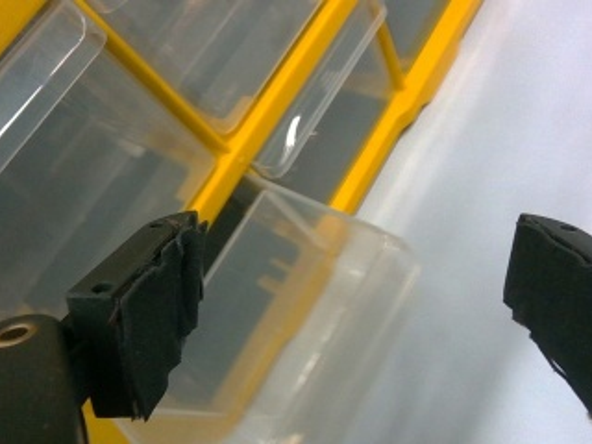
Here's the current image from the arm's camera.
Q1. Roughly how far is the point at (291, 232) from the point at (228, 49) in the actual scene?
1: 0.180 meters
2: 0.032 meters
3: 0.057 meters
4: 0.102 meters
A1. 4

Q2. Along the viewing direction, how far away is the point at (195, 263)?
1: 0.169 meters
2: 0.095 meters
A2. 2

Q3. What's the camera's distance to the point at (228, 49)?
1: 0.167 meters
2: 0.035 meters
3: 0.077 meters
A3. 1

